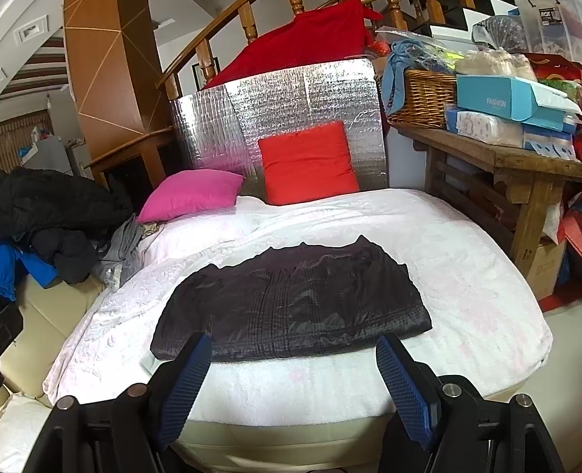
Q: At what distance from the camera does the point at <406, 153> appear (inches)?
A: 49 inches.
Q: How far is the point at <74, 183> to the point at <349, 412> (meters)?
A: roughly 1.09 meters
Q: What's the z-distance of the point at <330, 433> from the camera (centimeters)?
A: Around 35 centimeters.
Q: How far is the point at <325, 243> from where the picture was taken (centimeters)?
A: Close to 73 centimeters.
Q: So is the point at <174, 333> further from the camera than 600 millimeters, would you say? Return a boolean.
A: False
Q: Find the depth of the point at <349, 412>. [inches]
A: Estimated at 14 inches.
